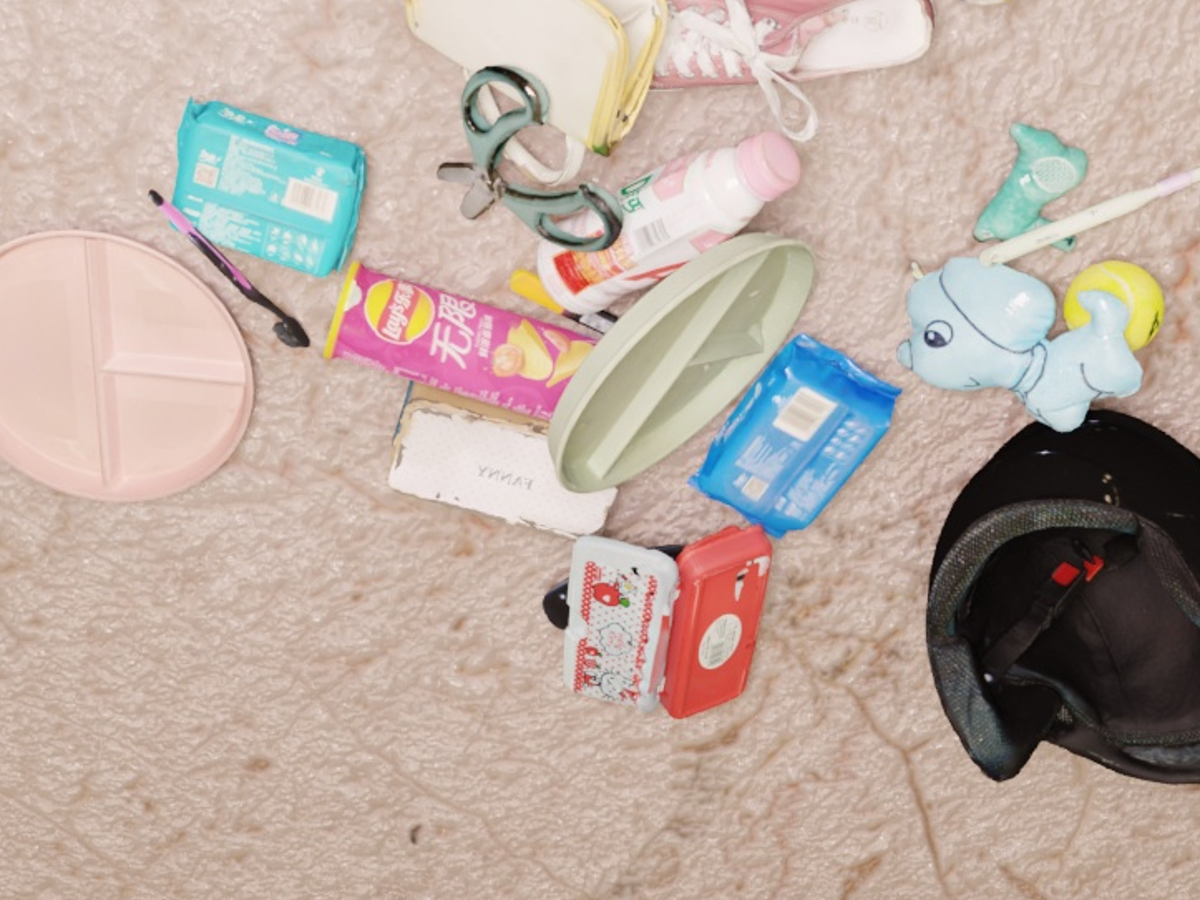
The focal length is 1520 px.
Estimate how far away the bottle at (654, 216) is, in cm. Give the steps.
Edge pixels: (545, 293), (792, 142)
True size across the view ≈ 18.9 cm
Size in pixels = √((792 - 545)² + (293 - 142)²) = 289 px
Distance = focal length × true size / size in pixels = 1520 × 18.9 / 289 = 99.4 cm
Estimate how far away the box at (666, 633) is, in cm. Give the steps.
Edge pixels: (562, 605), (763, 605)
True size across the view ≈ 15.5 cm
Size in pixels = 763 - 562 = 201 px
Distance = focal length × true size / size in pixels = 1520 × 15.5 / 201 = 117.2 cm
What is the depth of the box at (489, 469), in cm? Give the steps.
Edge pixels: (393, 434), (615, 499)
True size across the view ≈ 17.1 cm
Size in pixels = √((615 - 393)² + (499 - 434)²) = 231 px
Distance = focal length × true size / size in pixels = 1520 × 17.1 / 231 = 112.5 cm
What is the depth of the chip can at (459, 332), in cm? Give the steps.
Edge pixels: (335, 306), (569, 379)
True size across the view ≈ 17.4 cm
Size in pixels = √((569 - 335)² + (379 - 306)²) = 245 px
Distance = focal length × true size / size in pixels = 1520 × 17.4 / 245 = 108.0 cm
